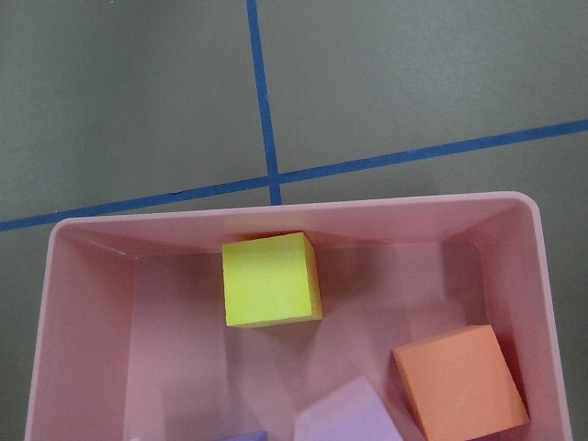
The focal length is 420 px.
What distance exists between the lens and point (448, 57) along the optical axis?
0.39m

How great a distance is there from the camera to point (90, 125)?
0.44m

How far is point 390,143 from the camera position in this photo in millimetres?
382

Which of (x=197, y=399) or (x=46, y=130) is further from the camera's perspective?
(x=46, y=130)

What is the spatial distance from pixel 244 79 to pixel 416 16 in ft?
0.58

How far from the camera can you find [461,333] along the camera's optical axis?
0.29 metres

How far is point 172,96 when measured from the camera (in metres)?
0.43

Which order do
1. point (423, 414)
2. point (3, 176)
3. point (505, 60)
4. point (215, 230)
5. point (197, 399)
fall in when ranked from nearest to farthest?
point (423, 414) < point (215, 230) < point (197, 399) < point (505, 60) < point (3, 176)

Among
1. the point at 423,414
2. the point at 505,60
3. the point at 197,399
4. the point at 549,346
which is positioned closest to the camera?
the point at 549,346

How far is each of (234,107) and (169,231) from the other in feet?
0.52

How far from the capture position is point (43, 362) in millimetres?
286

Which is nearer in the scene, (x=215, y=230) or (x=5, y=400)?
(x=215, y=230)

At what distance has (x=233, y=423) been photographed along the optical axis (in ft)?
1.14

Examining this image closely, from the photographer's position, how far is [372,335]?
34.4 centimetres

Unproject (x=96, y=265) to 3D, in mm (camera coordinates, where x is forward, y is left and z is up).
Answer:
(342, 159, -38)

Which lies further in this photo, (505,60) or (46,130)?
(46,130)

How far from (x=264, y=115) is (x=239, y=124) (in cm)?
2.6

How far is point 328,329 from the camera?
0.35 m

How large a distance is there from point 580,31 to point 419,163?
18.6 cm

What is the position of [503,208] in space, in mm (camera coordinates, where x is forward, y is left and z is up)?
(266, -132, 7)

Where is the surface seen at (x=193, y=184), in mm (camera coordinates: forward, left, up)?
(407, 97, 33)

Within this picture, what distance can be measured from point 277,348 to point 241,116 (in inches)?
8.71

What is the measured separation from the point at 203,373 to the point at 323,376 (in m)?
0.10
